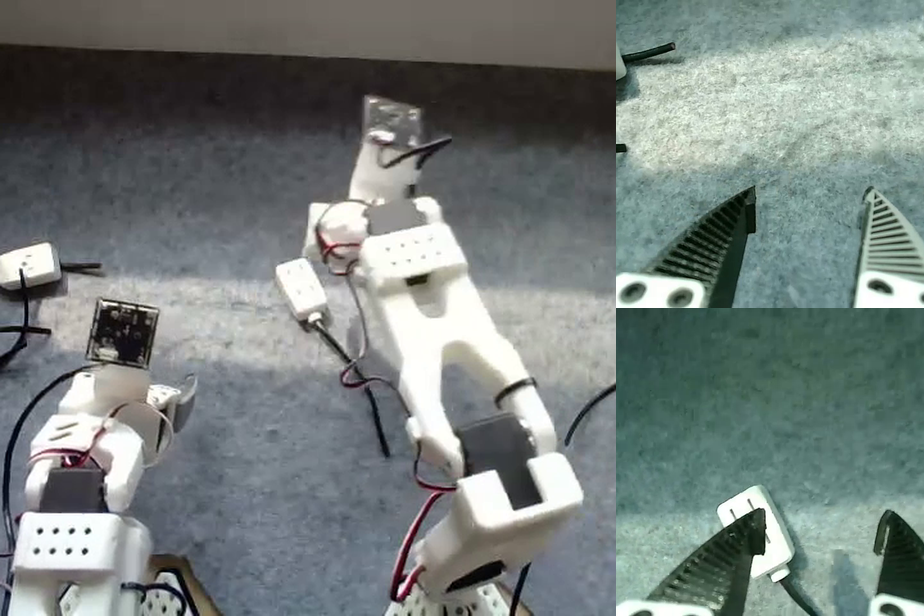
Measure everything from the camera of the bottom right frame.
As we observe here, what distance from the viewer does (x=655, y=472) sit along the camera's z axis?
209 millimetres

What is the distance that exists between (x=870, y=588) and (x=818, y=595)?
0.033 metres

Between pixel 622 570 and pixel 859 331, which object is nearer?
pixel 859 331

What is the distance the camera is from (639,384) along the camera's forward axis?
0.695 feet

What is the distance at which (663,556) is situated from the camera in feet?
0.682

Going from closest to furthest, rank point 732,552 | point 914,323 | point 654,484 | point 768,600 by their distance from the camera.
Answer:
point 732,552, point 914,323, point 768,600, point 654,484

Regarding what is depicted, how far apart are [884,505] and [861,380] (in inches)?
3.03

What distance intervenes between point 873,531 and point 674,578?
0.404 ft

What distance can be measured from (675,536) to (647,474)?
0.048 m

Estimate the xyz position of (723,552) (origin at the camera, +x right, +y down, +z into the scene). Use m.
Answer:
(-0.016, 0.031, 0.099)

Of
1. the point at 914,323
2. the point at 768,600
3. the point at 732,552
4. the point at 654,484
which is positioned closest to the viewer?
the point at 732,552

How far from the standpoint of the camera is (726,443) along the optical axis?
0.196 metres

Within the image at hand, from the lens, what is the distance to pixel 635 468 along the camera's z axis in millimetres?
213

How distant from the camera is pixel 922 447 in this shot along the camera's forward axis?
0.538 ft

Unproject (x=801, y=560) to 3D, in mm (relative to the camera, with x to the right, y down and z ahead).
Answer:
(20, 63, 183)

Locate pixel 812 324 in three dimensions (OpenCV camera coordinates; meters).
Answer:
(0.027, -0.086, 0.180)

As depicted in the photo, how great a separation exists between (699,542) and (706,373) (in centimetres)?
11.4

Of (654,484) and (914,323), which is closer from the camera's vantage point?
(914,323)

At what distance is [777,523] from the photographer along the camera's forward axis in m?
0.174

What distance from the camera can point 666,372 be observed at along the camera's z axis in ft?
0.677

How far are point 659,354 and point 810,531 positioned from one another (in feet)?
0.520

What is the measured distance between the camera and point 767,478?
0.188 metres

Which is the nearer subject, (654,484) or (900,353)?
(900,353)
